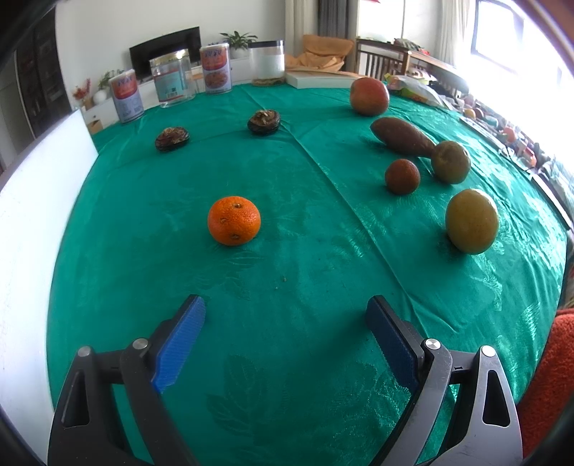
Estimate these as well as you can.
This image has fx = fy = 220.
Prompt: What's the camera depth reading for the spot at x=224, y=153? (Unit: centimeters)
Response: 22.0 cm.

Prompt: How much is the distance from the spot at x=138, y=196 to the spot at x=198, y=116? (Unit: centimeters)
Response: 20.1 cm.

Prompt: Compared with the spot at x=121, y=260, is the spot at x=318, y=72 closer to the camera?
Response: No.

